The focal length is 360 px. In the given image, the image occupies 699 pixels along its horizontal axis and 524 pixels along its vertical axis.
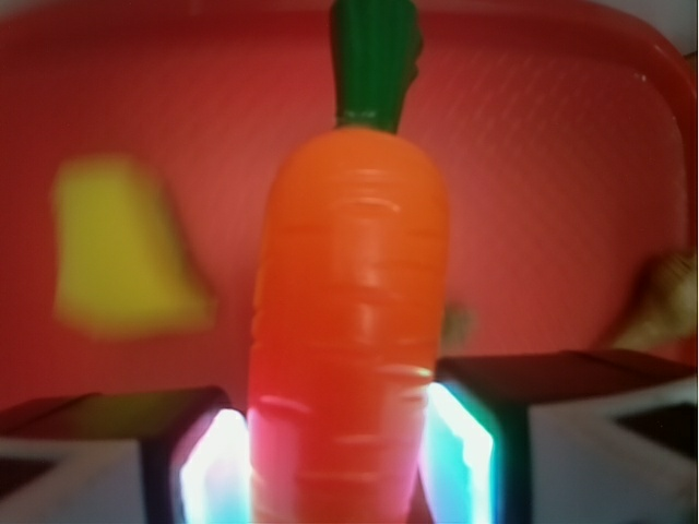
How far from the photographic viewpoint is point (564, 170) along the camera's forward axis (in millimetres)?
153

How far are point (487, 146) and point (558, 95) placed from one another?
41 mm

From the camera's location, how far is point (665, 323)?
0.455 feet

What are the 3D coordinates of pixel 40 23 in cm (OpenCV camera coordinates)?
(-11.5, -9.6, 12.4)

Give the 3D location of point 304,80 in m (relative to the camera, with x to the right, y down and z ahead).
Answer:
(-0.011, -0.076, 0.143)

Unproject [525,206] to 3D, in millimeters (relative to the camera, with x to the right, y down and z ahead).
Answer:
(84, -26, 153)

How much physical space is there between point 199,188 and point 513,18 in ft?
0.472

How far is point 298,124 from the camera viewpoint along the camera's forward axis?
0.145 m

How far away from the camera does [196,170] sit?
0.143m

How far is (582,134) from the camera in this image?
0.497 feet

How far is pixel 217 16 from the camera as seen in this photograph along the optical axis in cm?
13.3

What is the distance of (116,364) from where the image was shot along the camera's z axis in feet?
0.488

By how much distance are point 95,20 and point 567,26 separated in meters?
0.189

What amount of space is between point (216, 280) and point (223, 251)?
12 millimetres

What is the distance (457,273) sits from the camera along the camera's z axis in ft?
0.501

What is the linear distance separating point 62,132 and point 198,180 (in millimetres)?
60

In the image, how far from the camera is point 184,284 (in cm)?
13.3

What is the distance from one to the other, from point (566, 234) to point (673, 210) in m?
0.059
